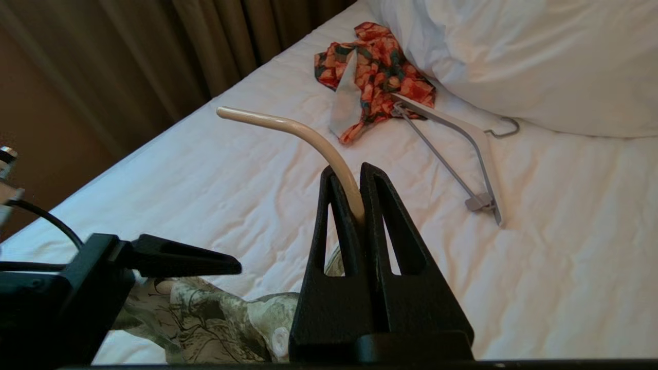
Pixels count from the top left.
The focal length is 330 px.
- How far away does the surface at (x=516, y=253) sit from the point where this was shot?
a. 275 millimetres
b. 1252 millimetres
c. 587 millimetres
- c
- Please report the distance between the lens and the surface at (x=270, y=136).
a. 1406 millimetres
b. 525 millimetres
c. 2300 millimetres
d. 859 millimetres
- d
- How far is the surface at (x=600, y=335) from me, looking through this camera?
a. 492 millimetres
b. 699 millimetres
- a
- Q: distance between the surface at (x=516, y=253) and the surface at (x=521, y=258)?
- 11 millimetres.
- What's the distance from my viewpoint to the surface at (x=521, y=258)?
a. 581 millimetres
b. 1301 millimetres
c. 869 millimetres
- a
- Distance of the surface at (x=235, y=55) from the lens?
a. 1047 millimetres
b. 1615 millimetres
- b
